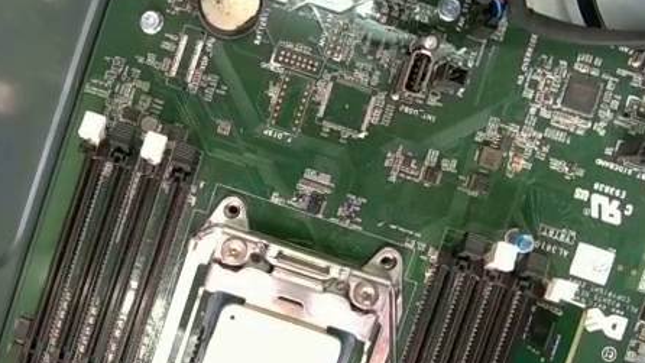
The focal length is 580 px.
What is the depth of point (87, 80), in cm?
19.7
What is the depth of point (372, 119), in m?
0.19
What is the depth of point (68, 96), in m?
0.19
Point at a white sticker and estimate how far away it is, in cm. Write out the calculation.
Position in the image: (590, 265)
Edge pixels: (575, 257), (610, 269)
Size in pixels = √((610 − 575)² + (269 − 257)²) = 37 px
Real size ≈ 1.3 cm
Distance = focal length × real size / size in pixels = 580 × 1.3 / 37 = 20.4 cm
